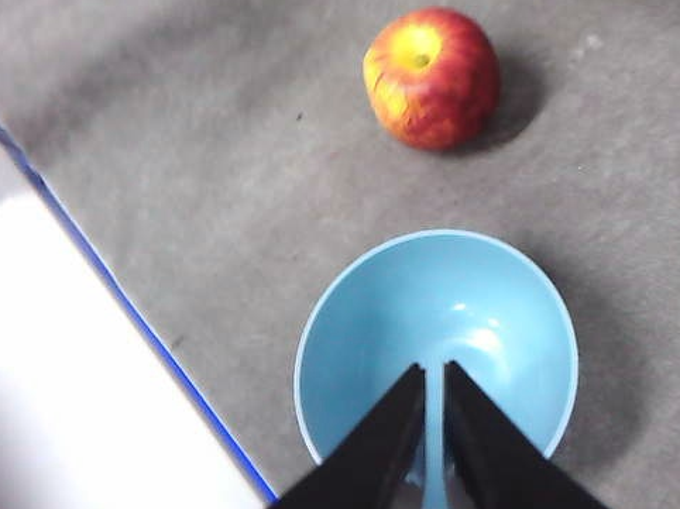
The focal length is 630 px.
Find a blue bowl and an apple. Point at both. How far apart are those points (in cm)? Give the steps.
Blue bowl: at (435, 298), depth: about 31.5 cm
Apple: at (430, 65), depth: about 32.2 cm
Gap across the image: about 11.7 cm
Depth gap = 32.2 - 31.5 = 0.7 cm
Distance = sqrt(gap across the image^2 + depth gap^2) = sqrt(11.7^2 + 0.7^2) = 11.7 cm
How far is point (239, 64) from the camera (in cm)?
45.0
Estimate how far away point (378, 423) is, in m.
0.095
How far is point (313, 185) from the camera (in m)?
0.387
